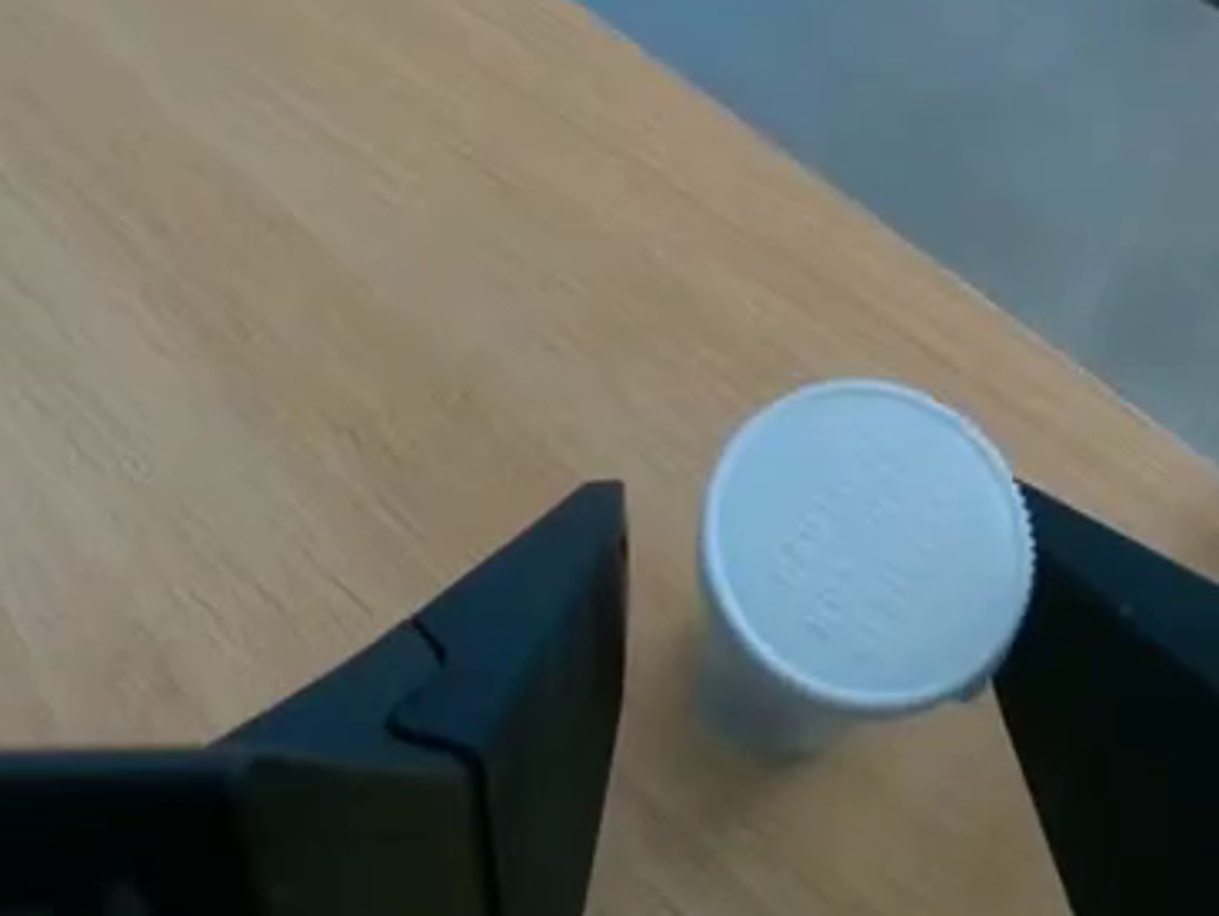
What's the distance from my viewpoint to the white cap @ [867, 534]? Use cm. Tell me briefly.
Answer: Around 8.4 cm.
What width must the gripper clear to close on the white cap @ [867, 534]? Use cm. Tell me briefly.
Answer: Best guess: 2.5 cm.
